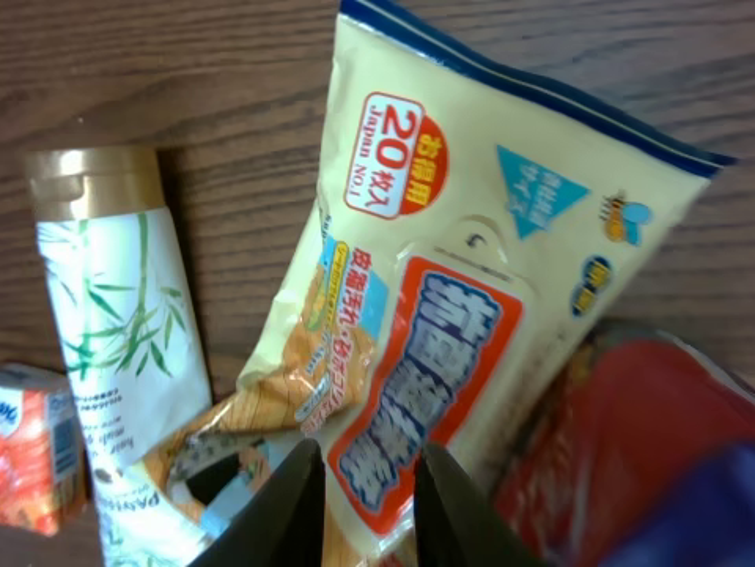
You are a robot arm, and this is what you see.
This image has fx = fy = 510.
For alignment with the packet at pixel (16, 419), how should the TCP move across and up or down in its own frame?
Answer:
Left 16.2 centimeters; down 8.3 centimeters.
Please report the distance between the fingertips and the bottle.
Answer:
~14.1 centimeters.
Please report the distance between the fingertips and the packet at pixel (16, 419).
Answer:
~21.4 centimeters.
